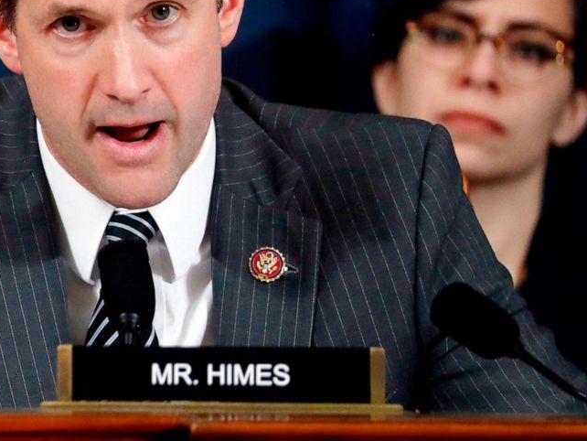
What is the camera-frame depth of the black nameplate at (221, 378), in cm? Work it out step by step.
Opposite edges: (57, 374), (384, 376)
Physical size across the view ≈ 21.6 cm
Apparent size = √((384 - 57)² + (376 - 374)²) = 327 px
Focal length ≈ 6170 px
Distance = focal length · physical size / apparent size = 6170 · 21.6 / 327 = 407.6 cm
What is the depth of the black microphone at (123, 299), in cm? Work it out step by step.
Opposite edges: (123, 239), (132, 346)
Physical size across the view ≈ 7.2 cm
Apparent size = √((132 - 123)² + (346 - 239)²) = 107 px
Distance = focal length · physical size / apparent size = 6170 · 7.2 / 107 = 415.2 cm
